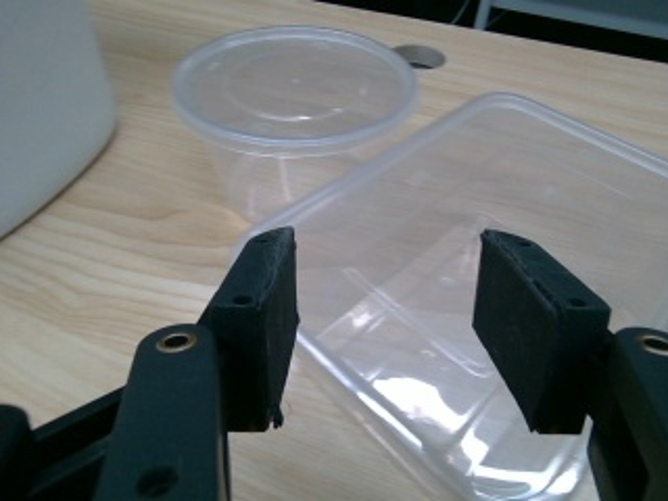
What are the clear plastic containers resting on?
A light wood-grain surface
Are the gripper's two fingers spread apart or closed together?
Spread apart
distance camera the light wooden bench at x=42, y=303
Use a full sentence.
The camera's distance to the light wooden bench at x=42, y=303 comes out to 0.210 metres.
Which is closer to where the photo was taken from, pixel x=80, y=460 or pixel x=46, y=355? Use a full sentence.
Of pixel x=80, y=460 and pixel x=46, y=355, nearest the camera position is pixel x=80, y=460.
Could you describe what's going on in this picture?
Two black gripper fingers reach over a light wood-grain surface that holds clear plastic containers. One container is round and the other is rectangular with rounded corners. Part of a large, pale, rounded object shows at the left edge.
